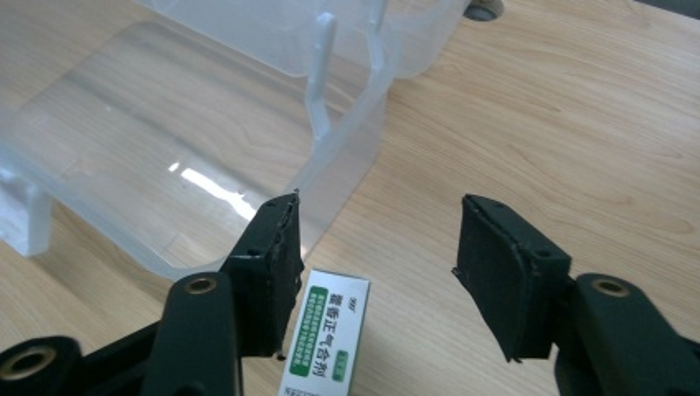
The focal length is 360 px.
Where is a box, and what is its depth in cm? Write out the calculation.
Pixel: (322, 358)
Endpoints: (294, 331), (357, 344)
Size in the image = √((357 - 294)² + (344 - 331)²) = 64 px
True size ≈ 2.7 cm
Depth = focal length × true size / size in the image = 360 × 2.7 / 64 = 15.2 cm
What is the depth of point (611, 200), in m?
0.271
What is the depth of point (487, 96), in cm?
31.8
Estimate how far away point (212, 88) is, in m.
0.331
